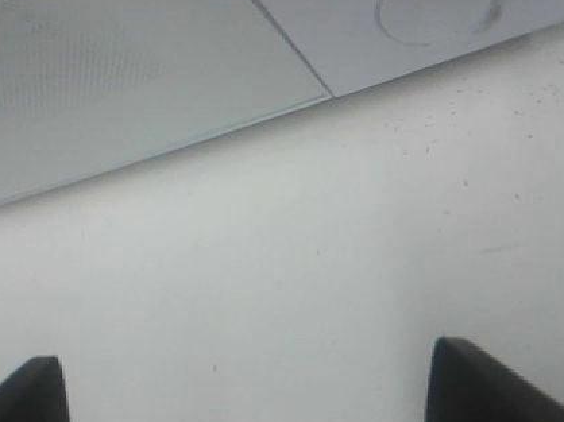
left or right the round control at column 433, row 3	Right.
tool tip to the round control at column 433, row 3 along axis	11 centimetres.
